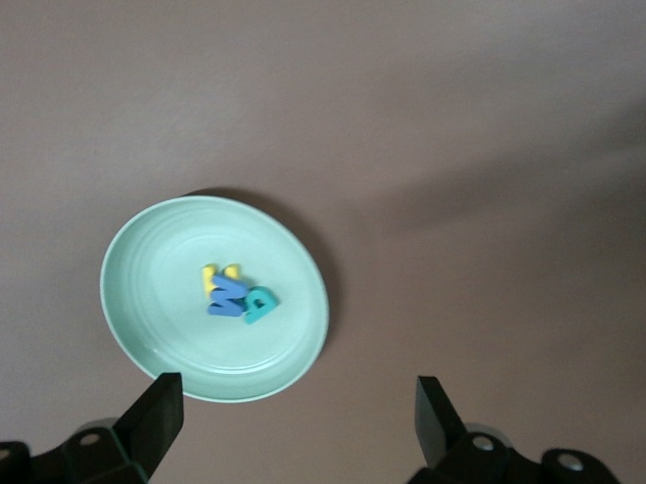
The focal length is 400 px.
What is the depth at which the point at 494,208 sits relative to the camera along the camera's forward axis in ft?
1.050

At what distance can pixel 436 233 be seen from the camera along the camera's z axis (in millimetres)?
330

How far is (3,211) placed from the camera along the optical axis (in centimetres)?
35.4

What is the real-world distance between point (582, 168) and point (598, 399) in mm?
226

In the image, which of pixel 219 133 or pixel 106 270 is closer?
pixel 219 133

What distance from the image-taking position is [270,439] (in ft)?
1.370

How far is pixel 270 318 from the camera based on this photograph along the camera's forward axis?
363 mm

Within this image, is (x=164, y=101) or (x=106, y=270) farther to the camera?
(x=106, y=270)

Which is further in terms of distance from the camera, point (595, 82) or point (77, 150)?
point (77, 150)

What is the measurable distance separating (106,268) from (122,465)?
11.27 inches

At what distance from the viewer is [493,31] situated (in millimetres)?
280

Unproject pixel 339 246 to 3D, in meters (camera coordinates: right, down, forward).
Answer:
(0.014, 0.004, 0.341)

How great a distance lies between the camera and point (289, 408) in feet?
1.320

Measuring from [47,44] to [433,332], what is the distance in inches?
15.56

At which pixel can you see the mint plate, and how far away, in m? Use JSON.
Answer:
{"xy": [215, 297], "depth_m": 0.346}

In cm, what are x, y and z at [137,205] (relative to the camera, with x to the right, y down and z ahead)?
(-16.1, -3.1, 34.3)

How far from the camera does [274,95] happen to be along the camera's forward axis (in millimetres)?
305

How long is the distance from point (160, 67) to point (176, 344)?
245mm
